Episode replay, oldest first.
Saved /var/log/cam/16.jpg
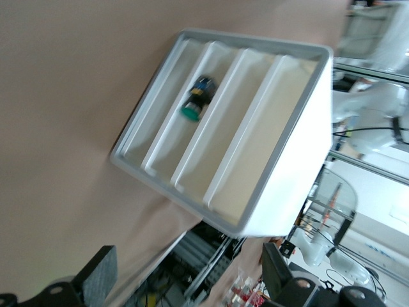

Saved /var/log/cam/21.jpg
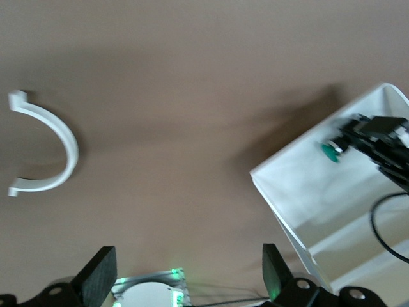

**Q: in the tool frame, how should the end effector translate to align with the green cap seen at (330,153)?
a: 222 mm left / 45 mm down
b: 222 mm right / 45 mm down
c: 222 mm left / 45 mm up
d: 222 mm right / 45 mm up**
d

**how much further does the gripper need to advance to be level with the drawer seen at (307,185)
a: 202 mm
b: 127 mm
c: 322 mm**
c

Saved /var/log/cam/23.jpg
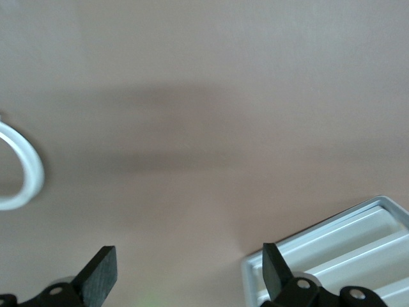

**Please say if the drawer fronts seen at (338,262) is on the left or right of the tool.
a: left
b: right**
b

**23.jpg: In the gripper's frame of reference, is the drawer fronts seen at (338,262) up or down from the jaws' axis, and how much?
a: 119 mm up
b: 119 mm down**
b

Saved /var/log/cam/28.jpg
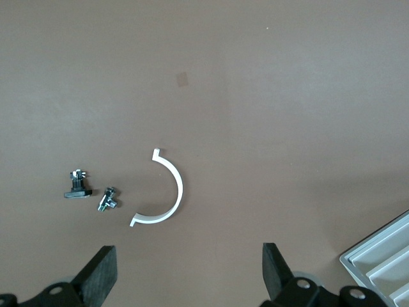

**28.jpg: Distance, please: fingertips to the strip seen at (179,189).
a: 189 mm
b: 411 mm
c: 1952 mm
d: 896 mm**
b

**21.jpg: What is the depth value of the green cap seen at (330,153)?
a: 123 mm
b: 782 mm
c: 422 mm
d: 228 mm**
c

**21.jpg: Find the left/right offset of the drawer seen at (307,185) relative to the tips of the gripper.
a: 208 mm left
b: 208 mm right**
b

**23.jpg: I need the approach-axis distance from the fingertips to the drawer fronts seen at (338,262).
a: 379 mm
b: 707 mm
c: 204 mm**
c

